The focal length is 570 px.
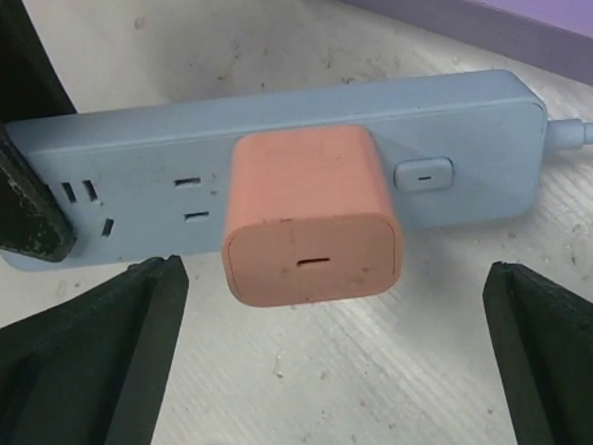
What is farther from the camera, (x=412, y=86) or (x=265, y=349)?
(x=265, y=349)

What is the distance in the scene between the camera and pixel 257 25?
266 mm

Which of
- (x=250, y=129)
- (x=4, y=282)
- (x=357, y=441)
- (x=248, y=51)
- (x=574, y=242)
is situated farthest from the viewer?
(x=4, y=282)

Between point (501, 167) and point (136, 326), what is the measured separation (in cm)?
11.1

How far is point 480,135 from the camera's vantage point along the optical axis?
6.23 inches

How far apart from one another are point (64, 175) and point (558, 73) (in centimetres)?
17.8

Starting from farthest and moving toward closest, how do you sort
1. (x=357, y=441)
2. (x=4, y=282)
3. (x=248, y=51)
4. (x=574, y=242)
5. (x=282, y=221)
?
1. (x=4, y=282)
2. (x=248, y=51)
3. (x=357, y=441)
4. (x=574, y=242)
5. (x=282, y=221)

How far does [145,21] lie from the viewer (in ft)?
0.96

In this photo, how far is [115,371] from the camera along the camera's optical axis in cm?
11.2

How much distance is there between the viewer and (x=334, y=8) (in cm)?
25.0

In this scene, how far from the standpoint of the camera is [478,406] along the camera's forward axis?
0.22 meters

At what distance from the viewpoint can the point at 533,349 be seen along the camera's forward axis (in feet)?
0.37

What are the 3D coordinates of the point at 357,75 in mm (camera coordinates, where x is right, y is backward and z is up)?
(27, -244, 64)

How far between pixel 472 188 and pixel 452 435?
109 mm

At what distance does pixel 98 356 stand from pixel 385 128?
0.10 metres

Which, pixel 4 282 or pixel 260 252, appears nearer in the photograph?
pixel 260 252

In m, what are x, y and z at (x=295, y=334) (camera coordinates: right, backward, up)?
(0.000, -0.252, -0.049)

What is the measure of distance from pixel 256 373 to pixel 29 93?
148mm

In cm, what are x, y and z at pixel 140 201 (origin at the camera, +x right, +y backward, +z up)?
(-4.6, -17.4, 0.6)

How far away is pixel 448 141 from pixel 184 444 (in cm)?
19.7

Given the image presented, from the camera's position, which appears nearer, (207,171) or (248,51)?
(207,171)

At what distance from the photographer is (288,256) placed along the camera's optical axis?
0.434ft

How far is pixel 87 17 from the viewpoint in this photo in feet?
1.02
